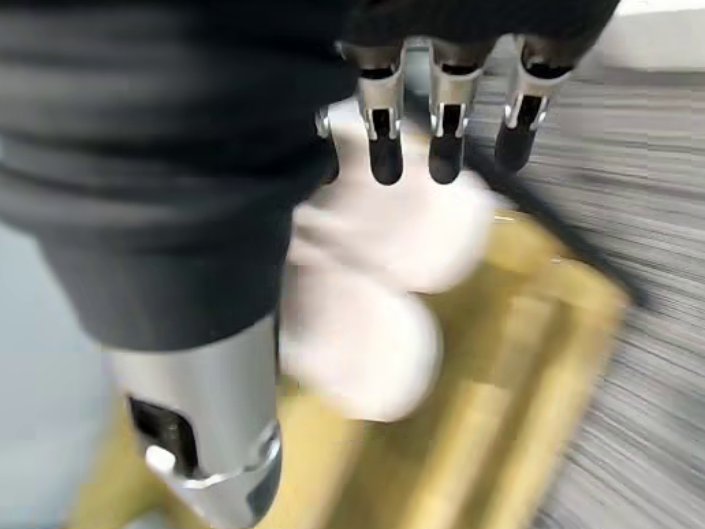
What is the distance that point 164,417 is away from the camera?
6.4 cm

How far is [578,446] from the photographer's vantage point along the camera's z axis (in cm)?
62.2

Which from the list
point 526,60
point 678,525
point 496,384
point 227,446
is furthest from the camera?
point 678,525

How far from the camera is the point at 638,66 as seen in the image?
2.430ft

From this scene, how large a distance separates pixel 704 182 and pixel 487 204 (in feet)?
1.78

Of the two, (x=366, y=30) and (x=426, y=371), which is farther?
(x=426, y=371)

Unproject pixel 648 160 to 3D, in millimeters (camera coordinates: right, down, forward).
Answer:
(481, -168, 684)

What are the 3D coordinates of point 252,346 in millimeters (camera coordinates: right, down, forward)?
(-15, 12, 65)

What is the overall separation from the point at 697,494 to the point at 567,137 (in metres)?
0.60

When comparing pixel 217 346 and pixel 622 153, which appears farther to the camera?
pixel 622 153

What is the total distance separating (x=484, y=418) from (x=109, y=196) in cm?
44.8

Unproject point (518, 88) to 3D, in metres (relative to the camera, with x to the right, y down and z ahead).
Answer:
(0.052, -0.055, 0.133)

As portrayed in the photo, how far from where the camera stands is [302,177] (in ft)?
0.20

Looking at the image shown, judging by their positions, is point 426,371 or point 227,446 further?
point 426,371

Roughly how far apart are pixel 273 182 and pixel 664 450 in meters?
0.69

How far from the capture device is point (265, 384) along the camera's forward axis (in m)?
0.07

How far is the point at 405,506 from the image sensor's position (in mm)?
461

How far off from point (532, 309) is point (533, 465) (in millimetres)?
266

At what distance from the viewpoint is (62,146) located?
0.05 meters

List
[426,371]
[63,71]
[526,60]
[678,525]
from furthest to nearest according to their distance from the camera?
[678,525] > [426,371] > [526,60] > [63,71]

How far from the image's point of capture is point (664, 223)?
63.8cm

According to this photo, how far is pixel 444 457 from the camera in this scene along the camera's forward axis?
44.4 cm

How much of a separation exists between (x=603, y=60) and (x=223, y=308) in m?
0.97
